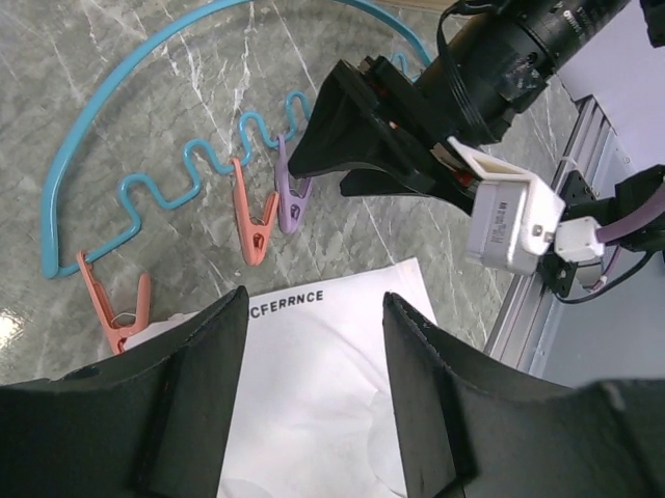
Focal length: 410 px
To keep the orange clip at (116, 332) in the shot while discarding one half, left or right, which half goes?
right
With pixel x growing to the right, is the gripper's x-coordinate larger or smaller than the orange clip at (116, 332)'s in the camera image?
larger
